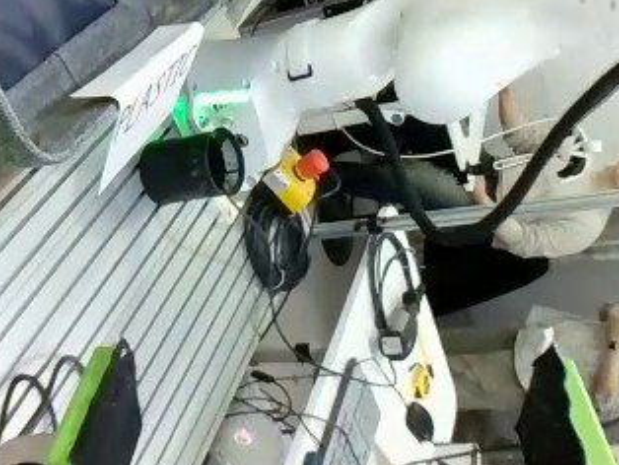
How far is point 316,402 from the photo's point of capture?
98.4 cm

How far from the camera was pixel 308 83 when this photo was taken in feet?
2.847

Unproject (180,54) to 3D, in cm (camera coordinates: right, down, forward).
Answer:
(-9.6, -13.4, 52.0)

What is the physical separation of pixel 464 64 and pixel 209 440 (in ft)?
1.723

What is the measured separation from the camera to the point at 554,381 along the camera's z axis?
0.435ft

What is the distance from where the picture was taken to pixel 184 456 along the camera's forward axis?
0.781m

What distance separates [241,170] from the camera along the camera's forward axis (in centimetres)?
85.0

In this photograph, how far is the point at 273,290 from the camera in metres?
1.038

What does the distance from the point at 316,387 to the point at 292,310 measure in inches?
5.77

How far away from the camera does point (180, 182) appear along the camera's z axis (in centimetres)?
80.1

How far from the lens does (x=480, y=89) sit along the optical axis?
75.1cm

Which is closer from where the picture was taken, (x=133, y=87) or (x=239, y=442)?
(x=133, y=87)

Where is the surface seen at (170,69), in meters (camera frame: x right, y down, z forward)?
(-0.104, -0.122, 0.521)

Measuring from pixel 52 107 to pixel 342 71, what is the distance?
0.433 m

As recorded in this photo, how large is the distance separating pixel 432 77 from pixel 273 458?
0.529 m

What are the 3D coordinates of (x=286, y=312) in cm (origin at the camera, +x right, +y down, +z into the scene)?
(-3.4, 12.2, 108.2)

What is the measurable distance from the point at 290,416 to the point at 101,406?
0.876 metres

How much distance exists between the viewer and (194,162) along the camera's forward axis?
799 millimetres

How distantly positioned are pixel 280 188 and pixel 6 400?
1.742ft
